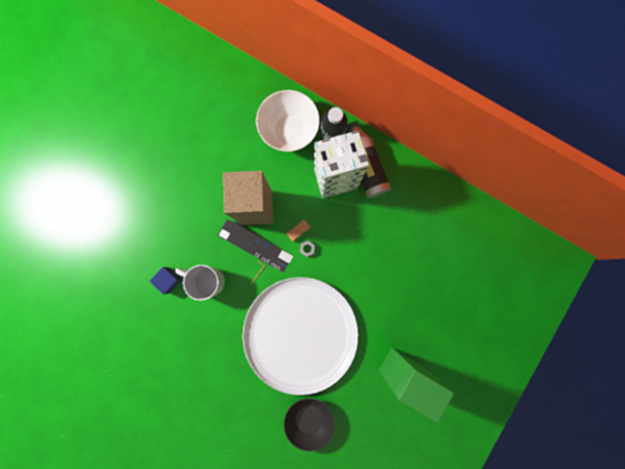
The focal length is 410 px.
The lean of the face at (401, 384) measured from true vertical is 1°.
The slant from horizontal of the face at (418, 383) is 0°.
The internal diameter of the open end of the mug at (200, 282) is 7.2 cm.
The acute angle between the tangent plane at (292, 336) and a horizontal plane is 0°.
